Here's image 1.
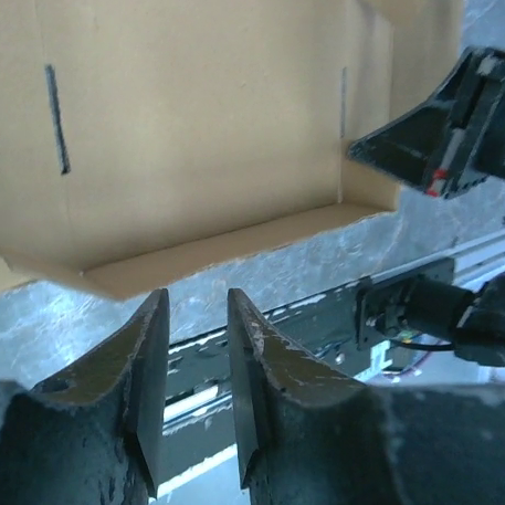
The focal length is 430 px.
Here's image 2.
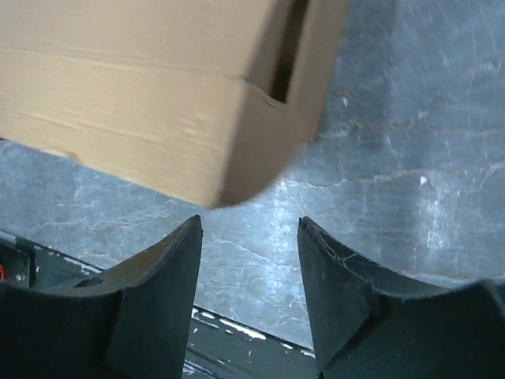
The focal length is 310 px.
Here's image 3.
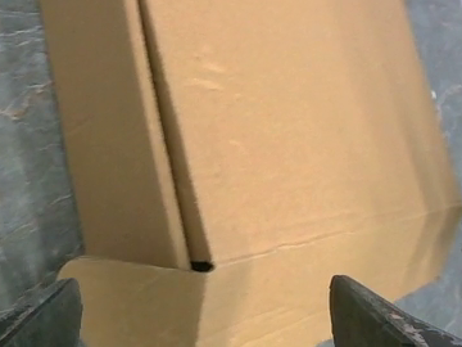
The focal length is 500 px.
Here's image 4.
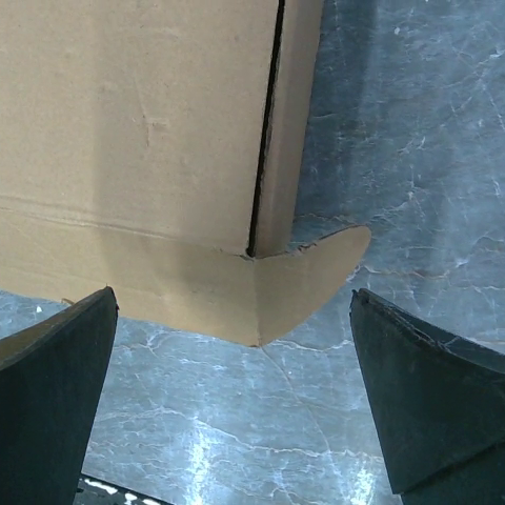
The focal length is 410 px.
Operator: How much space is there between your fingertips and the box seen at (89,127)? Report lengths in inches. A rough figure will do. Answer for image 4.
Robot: Roughly 3 inches
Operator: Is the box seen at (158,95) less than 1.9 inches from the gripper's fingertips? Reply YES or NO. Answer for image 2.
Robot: NO
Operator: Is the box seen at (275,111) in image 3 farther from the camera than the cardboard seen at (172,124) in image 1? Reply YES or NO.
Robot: NO
